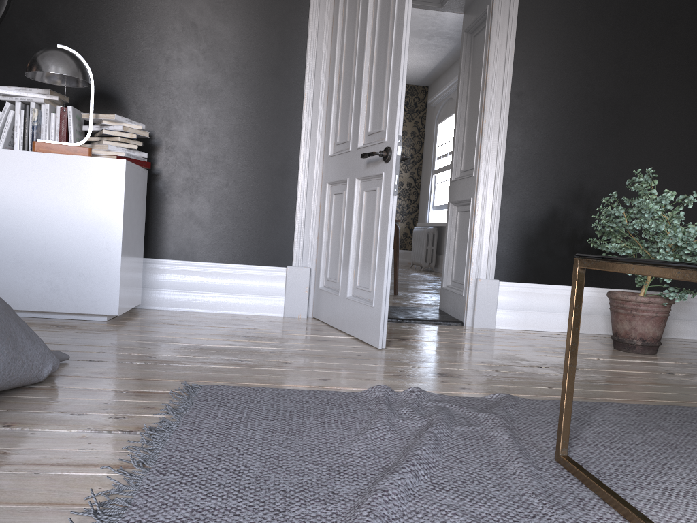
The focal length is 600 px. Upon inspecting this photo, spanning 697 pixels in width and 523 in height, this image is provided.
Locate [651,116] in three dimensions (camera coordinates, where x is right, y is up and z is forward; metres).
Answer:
(2.12, 1.11, 4.24)

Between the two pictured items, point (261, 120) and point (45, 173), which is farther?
point (261, 120)

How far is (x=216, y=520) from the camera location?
116 centimetres

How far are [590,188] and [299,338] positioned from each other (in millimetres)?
2390

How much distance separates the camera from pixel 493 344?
349 centimetres

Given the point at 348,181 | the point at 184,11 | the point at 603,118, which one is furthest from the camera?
the point at 603,118

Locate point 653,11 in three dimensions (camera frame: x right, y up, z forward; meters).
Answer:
(2.11, 1.82, 4.18)

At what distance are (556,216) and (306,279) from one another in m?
1.80

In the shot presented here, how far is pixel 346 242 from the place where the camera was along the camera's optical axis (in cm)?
354

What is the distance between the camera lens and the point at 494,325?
416cm

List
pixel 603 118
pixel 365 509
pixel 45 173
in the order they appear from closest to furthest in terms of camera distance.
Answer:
pixel 365 509 → pixel 45 173 → pixel 603 118

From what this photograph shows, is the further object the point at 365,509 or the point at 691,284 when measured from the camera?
the point at 691,284

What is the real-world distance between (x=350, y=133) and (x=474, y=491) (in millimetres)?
2535

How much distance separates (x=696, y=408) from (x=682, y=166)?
8.44 feet

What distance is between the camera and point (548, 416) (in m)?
2.05

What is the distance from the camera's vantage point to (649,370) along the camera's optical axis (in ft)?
9.98

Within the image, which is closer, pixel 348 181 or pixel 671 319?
pixel 348 181

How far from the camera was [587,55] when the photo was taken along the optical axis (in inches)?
164

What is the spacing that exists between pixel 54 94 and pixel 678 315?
173 inches

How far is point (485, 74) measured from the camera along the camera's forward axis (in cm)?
412

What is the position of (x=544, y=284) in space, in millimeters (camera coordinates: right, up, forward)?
(1376, -80, 4230)

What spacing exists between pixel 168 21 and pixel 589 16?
281cm

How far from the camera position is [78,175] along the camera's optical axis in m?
3.20
